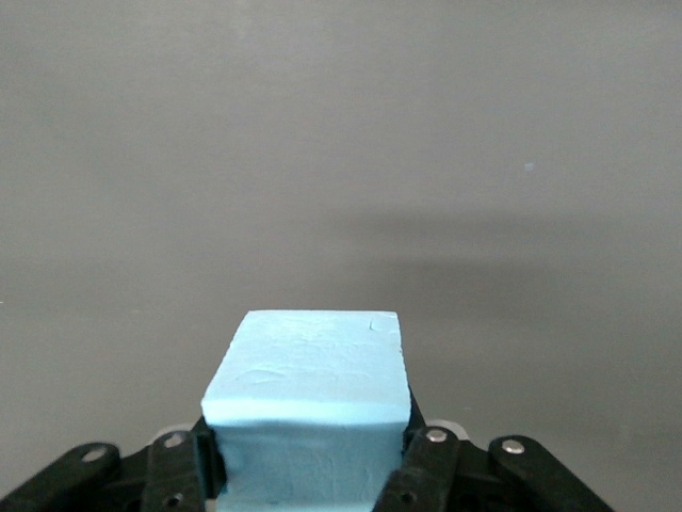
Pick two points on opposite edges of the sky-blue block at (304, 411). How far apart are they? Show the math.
Real size ≈ 5.9 cm
Endpoints: (203, 411), (409, 411)
Apparent size = 409 − 203 = 206 px
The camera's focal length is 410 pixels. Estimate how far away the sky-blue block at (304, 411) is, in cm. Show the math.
Distance from the camera = focal length × real size / apparent size = 410 × 5.9 / 206 = 11.7 cm
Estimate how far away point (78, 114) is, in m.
0.48
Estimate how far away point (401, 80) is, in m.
0.47
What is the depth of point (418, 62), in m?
0.46
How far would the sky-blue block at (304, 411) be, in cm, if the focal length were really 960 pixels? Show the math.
Distance from the camera = focal length × real size / apparent size = 960 × 5.9 / 206 = 27.5 cm
